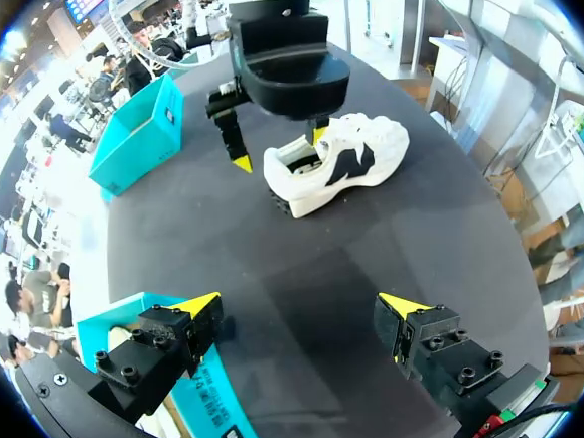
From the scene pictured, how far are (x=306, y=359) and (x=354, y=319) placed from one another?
0.10 meters

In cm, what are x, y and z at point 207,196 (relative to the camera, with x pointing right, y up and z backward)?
(-18.2, 4.7, -43.5)

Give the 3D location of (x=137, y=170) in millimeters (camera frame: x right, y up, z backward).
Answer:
(-458, 140, -497)

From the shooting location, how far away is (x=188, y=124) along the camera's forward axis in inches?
22.49

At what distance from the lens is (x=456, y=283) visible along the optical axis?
0.889 ft

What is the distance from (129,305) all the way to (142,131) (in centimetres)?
41.4

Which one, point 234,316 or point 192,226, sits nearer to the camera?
point 234,316

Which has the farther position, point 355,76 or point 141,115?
point 141,115

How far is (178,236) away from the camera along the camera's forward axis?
0.41m

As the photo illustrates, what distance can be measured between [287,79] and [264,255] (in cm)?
29.5

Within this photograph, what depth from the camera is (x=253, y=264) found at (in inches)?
14.09

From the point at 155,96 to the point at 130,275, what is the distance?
67.2cm

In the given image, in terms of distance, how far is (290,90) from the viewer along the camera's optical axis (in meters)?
0.11

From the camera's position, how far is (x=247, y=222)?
392 millimetres

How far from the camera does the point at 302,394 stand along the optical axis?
0.26m

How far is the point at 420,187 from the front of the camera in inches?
13.76

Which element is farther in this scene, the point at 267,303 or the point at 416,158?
the point at 416,158
